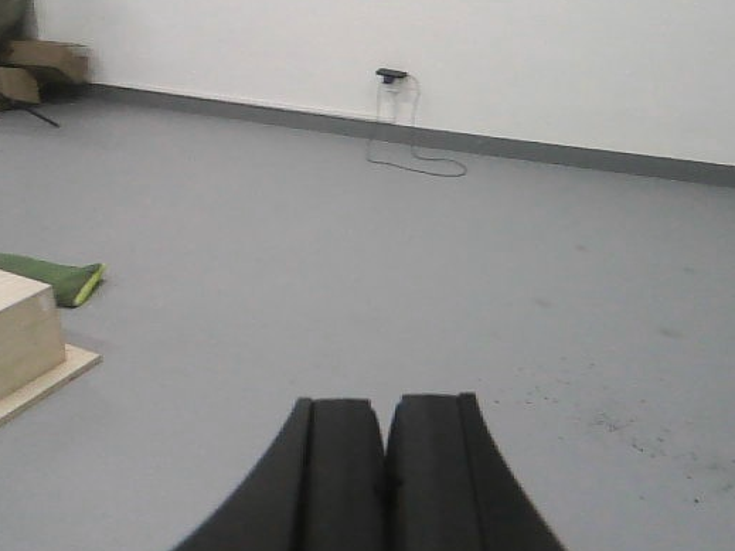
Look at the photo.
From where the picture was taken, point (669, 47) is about 9.5 feet away.
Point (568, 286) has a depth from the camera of 7.1 feet.
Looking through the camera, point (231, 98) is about 12.8 feet away.
